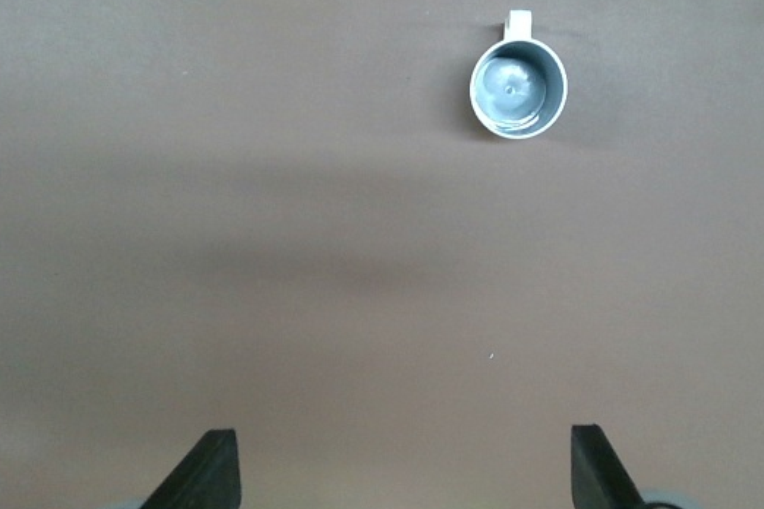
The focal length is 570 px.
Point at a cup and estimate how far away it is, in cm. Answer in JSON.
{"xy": [520, 79], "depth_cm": 56.4}
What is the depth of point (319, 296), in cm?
62.5
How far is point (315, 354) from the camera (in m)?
0.640
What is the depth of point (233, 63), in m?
0.574
